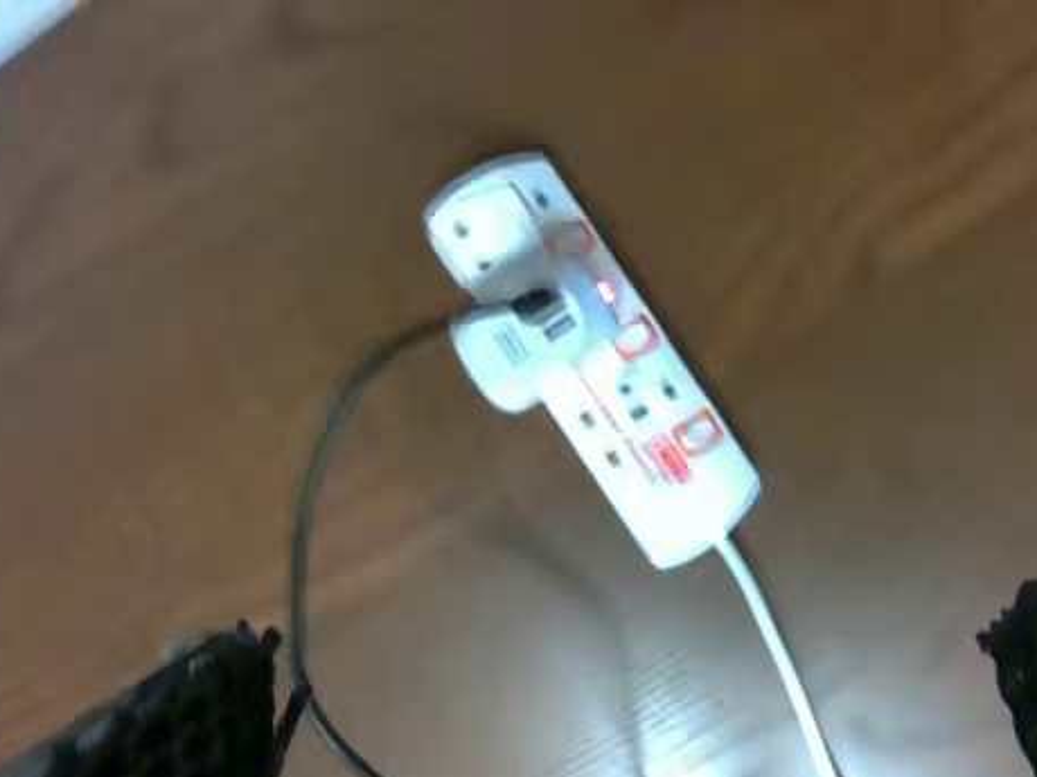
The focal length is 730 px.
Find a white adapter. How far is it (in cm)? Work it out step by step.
Pixel: (587, 359)
Edges: (454, 184), (701, 552)
Size in the image = √((701 − 454)² + (552 − 184)²) = 443 px
Actual size ≈ 21.1 cm
Distance from the camera = focal length × actual size ÷ size in the image = 730 × 21.1 ÷ 443 = 34.8 cm
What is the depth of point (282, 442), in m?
0.39
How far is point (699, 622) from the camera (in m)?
0.37
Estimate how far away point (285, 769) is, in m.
0.40
